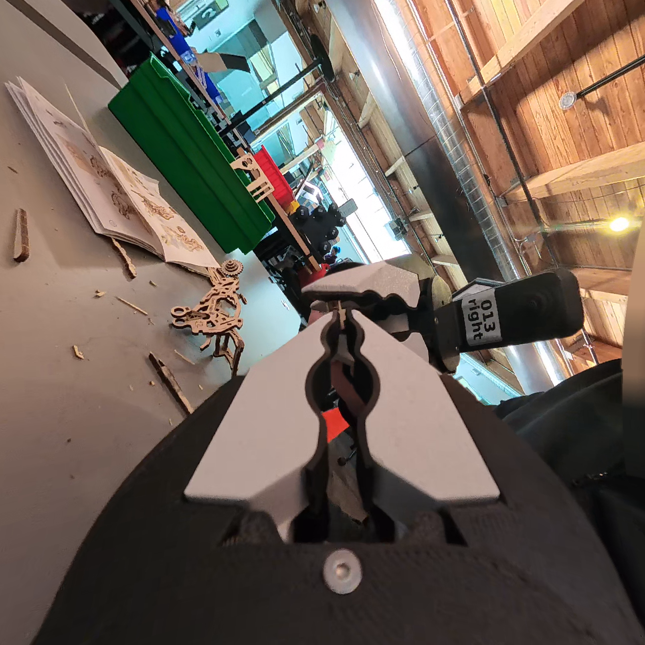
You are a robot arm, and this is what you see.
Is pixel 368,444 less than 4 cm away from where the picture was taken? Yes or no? No.
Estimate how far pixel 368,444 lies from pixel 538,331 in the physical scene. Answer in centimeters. Approximately 18.9 cm.
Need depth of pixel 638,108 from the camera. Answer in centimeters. Approximately 244.8 cm.
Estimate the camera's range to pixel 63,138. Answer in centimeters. Approximately 32.9 cm.
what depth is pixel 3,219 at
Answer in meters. Approximately 0.219 m.
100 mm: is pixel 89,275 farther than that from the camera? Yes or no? Yes.
